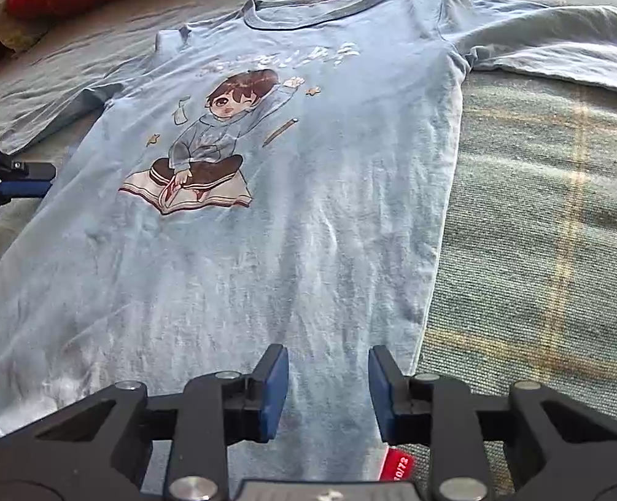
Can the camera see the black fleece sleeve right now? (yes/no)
no
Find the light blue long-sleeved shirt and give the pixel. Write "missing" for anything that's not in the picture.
(248, 198)
